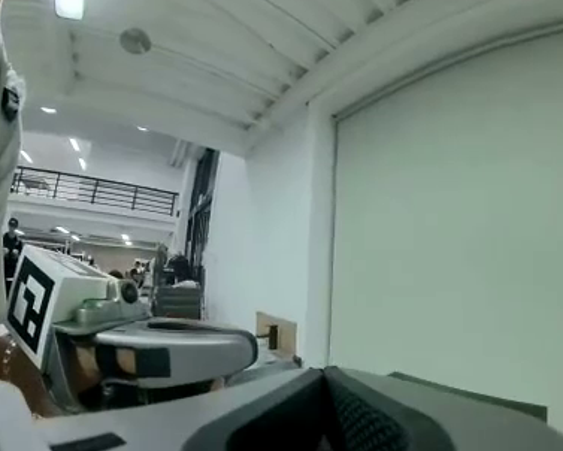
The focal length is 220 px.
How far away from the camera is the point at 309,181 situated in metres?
1.534

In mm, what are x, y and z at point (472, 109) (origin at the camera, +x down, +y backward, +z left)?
(-627, -846, -920)

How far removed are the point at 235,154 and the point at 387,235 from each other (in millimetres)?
2030

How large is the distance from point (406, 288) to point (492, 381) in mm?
605

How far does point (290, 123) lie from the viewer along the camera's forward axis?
1.927 meters

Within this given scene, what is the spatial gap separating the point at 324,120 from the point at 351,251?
3.381ft

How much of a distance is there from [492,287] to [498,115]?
0.814 metres

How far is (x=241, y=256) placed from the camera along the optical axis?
228.8 cm

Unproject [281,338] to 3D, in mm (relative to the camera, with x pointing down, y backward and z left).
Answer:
(818, -1527, 19)

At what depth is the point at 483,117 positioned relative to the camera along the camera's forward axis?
796 millimetres

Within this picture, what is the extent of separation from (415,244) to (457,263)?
239mm

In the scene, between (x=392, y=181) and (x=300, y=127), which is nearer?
(x=392, y=181)

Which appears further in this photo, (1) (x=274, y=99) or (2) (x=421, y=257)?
(1) (x=274, y=99)

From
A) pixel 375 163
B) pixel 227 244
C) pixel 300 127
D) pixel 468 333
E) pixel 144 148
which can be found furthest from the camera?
pixel 144 148

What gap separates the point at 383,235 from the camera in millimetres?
1201

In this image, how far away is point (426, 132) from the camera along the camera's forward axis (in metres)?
1.065

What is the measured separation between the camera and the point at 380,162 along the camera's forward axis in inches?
51.41

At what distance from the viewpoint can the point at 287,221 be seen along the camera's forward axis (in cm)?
169.1

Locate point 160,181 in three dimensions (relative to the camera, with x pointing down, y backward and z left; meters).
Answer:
(-1.447, -7.035, 3.860)

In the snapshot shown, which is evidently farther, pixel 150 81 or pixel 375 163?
pixel 150 81

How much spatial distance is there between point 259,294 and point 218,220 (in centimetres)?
150.1

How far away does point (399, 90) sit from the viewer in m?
1.257

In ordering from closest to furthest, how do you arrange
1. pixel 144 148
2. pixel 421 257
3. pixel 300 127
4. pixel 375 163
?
pixel 421 257, pixel 375 163, pixel 300 127, pixel 144 148
